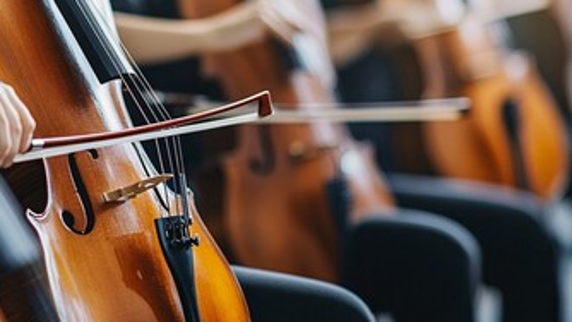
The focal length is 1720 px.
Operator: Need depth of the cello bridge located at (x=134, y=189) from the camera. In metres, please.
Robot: 1.85
